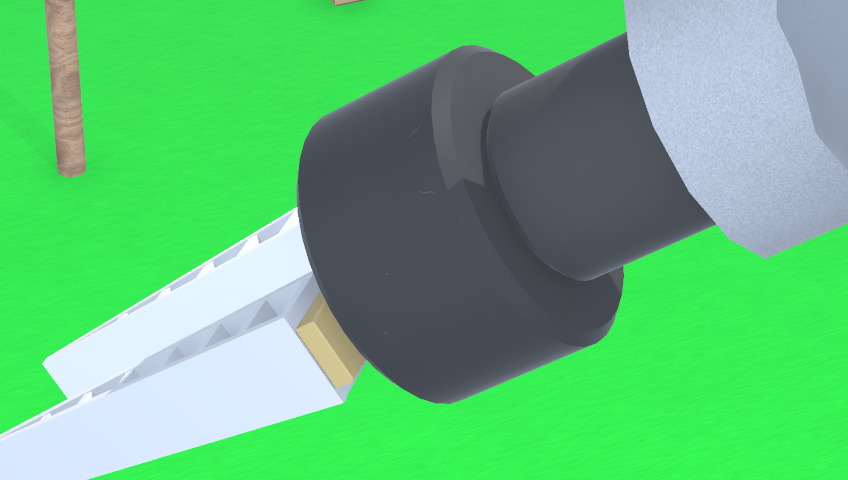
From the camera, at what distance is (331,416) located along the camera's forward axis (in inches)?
81.32

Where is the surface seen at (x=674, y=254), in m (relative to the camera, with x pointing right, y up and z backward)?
(0.233, -0.014, -2.284)

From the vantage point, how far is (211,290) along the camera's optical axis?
68.8cm

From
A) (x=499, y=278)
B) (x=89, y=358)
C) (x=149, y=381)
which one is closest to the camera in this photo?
(x=499, y=278)

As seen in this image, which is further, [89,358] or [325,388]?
[89,358]

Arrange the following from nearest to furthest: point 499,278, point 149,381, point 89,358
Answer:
point 499,278
point 149,381
point 89,358

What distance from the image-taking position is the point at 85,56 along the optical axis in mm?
2589

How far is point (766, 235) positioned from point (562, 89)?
0.061 meters

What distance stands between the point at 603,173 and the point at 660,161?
0.048ft

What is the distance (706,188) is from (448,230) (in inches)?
2.53

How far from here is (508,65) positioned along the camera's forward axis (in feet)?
2.061

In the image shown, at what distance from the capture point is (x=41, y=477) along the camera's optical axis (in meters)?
0.669

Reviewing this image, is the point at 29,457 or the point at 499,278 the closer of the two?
the point at 499,278

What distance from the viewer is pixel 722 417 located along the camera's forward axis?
2.073 m

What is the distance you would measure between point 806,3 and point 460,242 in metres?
0.104

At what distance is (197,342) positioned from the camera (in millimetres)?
637

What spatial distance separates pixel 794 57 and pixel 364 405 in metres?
1.556

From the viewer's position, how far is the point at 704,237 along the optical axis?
2310 millimetres

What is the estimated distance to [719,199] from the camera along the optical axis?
22.07 inches

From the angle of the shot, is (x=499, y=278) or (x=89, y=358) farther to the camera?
(x=89, y=358)

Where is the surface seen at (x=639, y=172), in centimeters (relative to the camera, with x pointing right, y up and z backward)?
(5.1, 1.6, -57.6)

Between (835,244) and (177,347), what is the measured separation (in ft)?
5.655

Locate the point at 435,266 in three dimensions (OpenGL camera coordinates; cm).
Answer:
(0.3, -0.6, -58.7)
